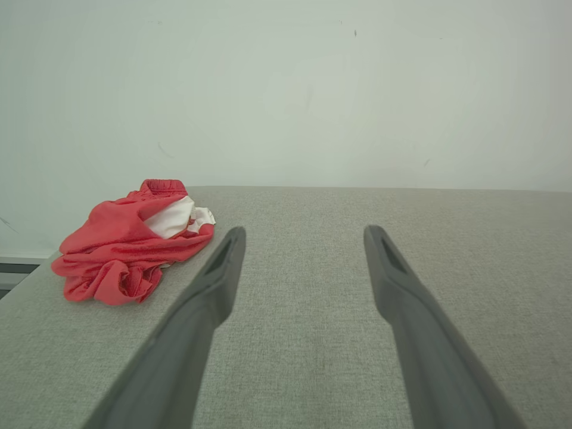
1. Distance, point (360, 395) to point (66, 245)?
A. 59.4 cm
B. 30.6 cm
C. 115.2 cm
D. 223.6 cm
B.
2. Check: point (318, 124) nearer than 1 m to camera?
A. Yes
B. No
A.
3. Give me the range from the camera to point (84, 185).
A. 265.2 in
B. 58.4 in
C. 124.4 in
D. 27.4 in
D.
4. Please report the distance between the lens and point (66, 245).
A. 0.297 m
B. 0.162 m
A.
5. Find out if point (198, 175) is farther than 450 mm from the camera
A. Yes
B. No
A.
